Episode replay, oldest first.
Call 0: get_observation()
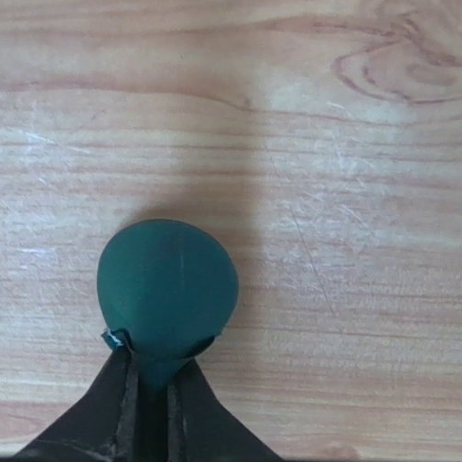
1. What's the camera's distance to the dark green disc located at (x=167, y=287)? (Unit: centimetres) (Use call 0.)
12.8cm.
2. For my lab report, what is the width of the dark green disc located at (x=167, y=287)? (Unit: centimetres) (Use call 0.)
3.2cm.
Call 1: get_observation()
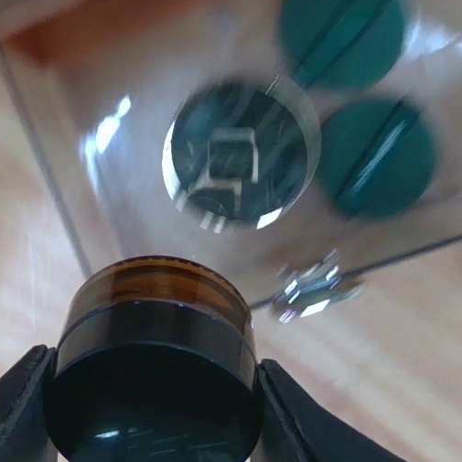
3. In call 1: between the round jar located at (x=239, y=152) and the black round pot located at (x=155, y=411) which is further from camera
The round jar.
